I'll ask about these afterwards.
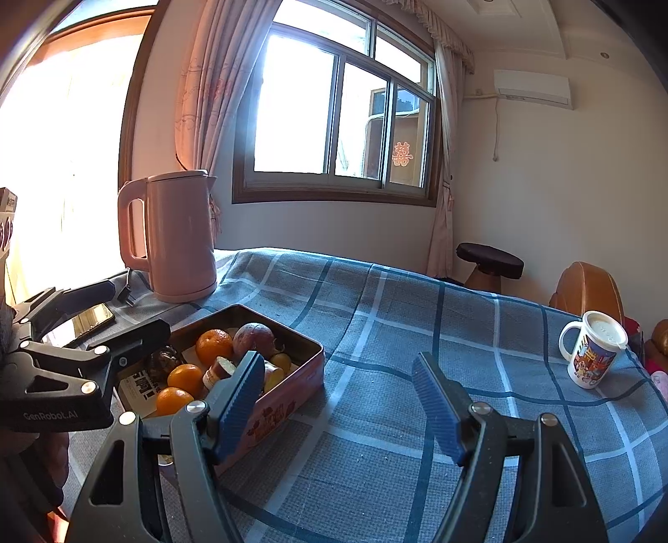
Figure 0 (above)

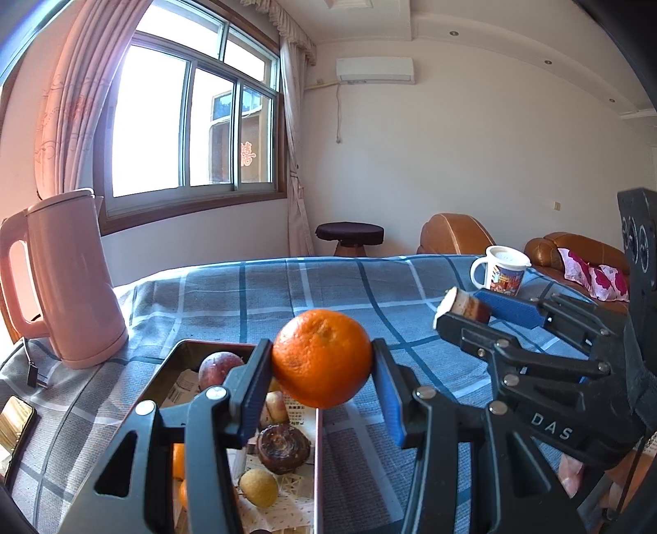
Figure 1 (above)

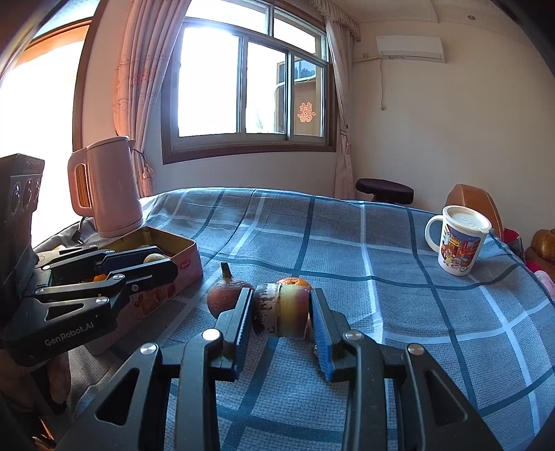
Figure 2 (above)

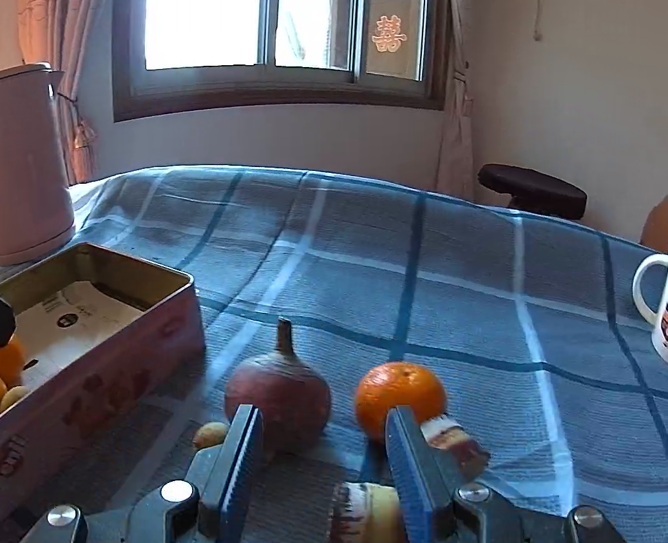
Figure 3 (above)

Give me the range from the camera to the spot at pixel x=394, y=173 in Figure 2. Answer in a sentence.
The estimated depth of the spot at pixel x=394, y=173 in Figure 2 from the camera is 2.070m.

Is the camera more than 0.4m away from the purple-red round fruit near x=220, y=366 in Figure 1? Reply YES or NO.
NO

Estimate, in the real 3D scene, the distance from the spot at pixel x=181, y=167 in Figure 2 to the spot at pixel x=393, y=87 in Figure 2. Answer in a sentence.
The Euclidean distance from the spot at pixel x=181, y=167 in Figure 2 to the spot at pixel x=393, y=87 in Figure 2 measures 2.305m.

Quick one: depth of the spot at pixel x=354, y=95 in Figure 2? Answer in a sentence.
The camera is separated from the spot at pixel x=354, y=95 in Figure 2 by 2.018m.

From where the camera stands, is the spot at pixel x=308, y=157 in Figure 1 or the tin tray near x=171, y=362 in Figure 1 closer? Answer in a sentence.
Of the two, the spot at pixel x=308, y=157 in Figure 1 and the tin tray near x=171, y=362 in Figure 1, the one nearest the camera is the tin tray near x=171, y=362 in Figure 1.

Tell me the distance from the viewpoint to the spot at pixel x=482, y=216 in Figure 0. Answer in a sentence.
From where the picture was taken, the spot at pixel x=482, y=216 in Figure 0 is about 2.110m away.

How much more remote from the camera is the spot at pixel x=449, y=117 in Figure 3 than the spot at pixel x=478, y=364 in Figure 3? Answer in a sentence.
The range offset of the spot at pixel x=449, y=117 in Figure 3 beyond the spot at pixel x=478, y=364 in Figure 3 is 1.932m.

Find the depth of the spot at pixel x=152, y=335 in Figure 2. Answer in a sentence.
From the lens, the spot at pixel x=152, y=335 in Figure 2 is about 0.176m away.

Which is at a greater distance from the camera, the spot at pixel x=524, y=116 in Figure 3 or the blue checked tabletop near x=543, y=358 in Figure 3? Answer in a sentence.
Ranking the spot at pixel x=524, y=116 in Figure 3 and the blue checked tabletop near x=543, y=358 in Figure 3 by depth, the farther comes out as the spot at pixel x=524, y=116 in Figure 3.

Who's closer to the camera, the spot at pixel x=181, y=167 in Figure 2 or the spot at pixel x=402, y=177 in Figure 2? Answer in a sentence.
Of the spot at pixel x=402, y=177 in Figure 2 and the spot at pixel x=181, y=167 in Figure 2, the one nearer the lens is the spot at pixel x=181, y=167 in Figure 2.

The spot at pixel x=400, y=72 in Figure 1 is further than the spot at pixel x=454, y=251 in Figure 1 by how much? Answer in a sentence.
The spot at pixel x=400, y=72 in Figure 1 is farther from the camera than the spot at pixel x=454, y=251 in Figure 1 by 0.502m.

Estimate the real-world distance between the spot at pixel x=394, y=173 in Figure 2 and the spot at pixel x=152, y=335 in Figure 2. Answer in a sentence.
Between the spot at pixel x=394, y=173 in Figure 2 and the spot at pixel x=152, y=335 in Figure 2, the distance is 2.516m.

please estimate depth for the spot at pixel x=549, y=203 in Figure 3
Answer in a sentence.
Looking through the camera, the spot at pixel x=549, y=203 in Figure 3 is about 1.702m away.

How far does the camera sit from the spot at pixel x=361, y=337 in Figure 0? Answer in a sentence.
Relative to the camera, the spot at pixel x=361, y=337 in Figure 0 sits at a depth of 0.349m.

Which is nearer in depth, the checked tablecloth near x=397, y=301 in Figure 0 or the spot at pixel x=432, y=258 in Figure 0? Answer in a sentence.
Out of the checked tablecloth near x=397, y=301 in Figure 0 and the spot at pixel x=432, y=258 in Figure 0, closest to the camera is the checked tablecloth near x=397, y=301 in Figure 0.

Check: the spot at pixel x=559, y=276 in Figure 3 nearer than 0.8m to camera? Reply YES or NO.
YES

